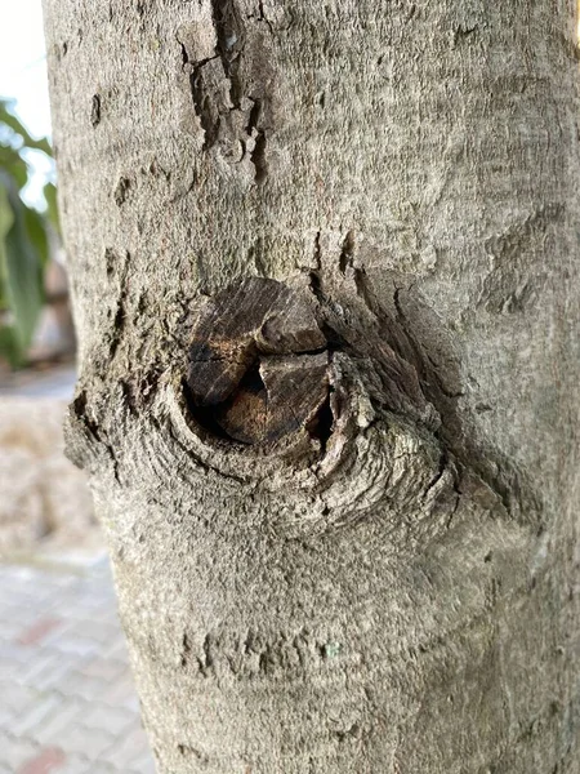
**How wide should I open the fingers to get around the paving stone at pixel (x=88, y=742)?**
The paving stone at pixel (x=88, y=742) is approximately 0.3 feet in width.

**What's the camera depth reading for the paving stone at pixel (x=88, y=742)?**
The distance between the camera and the paving stone at pixel (x=88, y=742) comes out to 10.6 feet.

